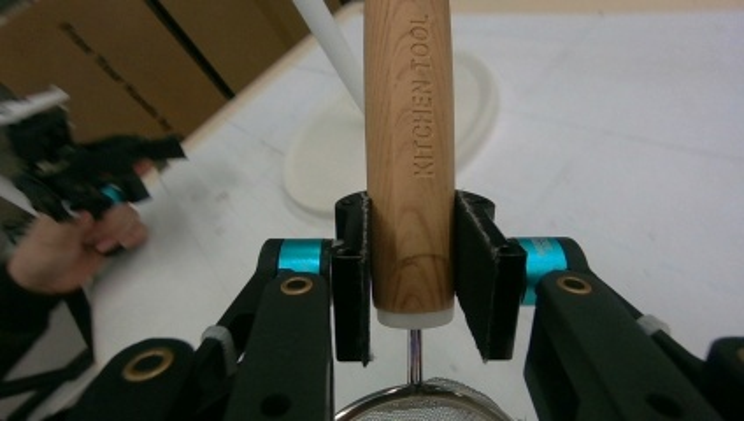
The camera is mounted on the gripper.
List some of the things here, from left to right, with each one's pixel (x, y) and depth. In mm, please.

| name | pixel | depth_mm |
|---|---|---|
| brown cardboard box | [121, 71] | 1616 |
| brown cardboard box | [241, 39] | 1818 |
| white stick | [321, 30] | 281 |

